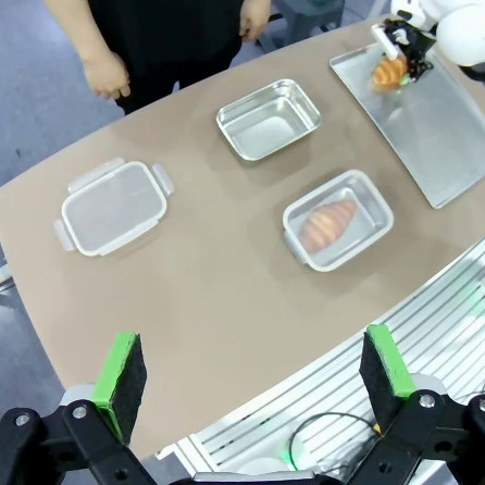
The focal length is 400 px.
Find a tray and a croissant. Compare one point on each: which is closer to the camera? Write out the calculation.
Tray: pixel (431, 121), depth ≈ 83.1 cm
Croissant: pixel (326, 223), depth ≈ 69.4 cm
Comparison: 69.4 < 83.1
Answer: croissant
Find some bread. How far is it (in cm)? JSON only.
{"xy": [389, 71], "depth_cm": 80.7}
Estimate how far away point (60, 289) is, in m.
0.66
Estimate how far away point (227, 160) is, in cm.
75.4
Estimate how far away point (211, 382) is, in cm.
65.1
